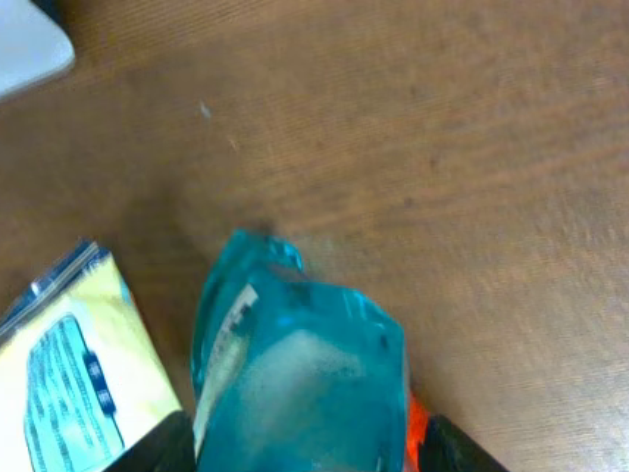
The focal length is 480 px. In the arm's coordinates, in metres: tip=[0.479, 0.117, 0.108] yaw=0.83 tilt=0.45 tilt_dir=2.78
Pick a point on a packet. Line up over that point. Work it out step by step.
Packet: pixel (53, 391)
Spot straight below the gripper: (352, 342)
Offset right in the image: about -0.108 m
Offset up in the image: about -0.015 m
Image right, in the arm's axes = (cos(yaw), sin(yaw)) = (cos(0.83), sin(0.83)) = (0.675, 0.738)
Image up, in the arm's axes = (-sin(yaw), cos(yaw)) = (-0.738, 0.675)
Move = offset right * image right + offset up * image up = -0.108 * (0.675, 0.738) + (-0.015) * (-0.738, 0.675) = (-0.062, -0.090) m
Target = tip + move = (0.479, 0.117) + (-0.062, -0.090) = (0.417, 0.027) m
Length of the move = sqrt((-0.062)^2 + (-0.090)^2) = 0.109 m
Lined up before moving (within 0.02 m)? 0.109 >= 0.02, so no
